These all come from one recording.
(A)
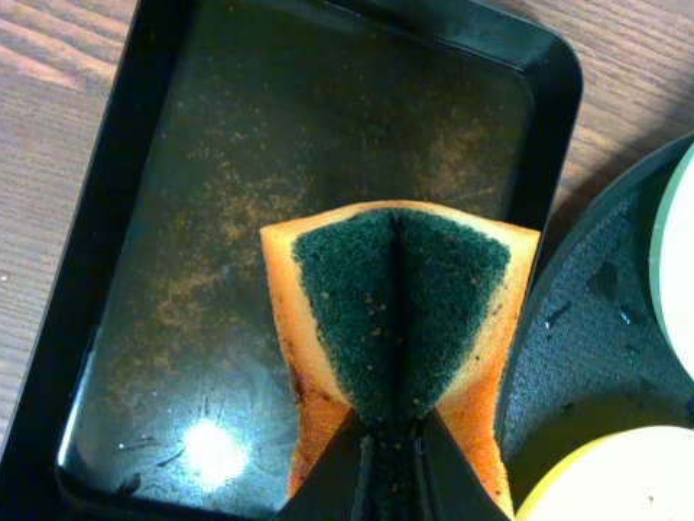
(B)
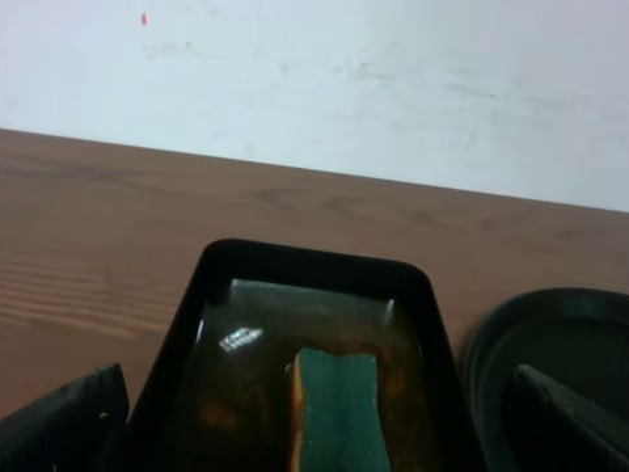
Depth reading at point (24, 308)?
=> 31.4 centimeters
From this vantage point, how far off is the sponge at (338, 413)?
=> 24.2 centimeters
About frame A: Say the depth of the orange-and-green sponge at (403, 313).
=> 8.4 centimeters
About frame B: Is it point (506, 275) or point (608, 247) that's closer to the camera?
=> Point (506, 275)
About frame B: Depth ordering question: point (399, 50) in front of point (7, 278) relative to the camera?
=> No
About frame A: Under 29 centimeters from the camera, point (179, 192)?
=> Yes
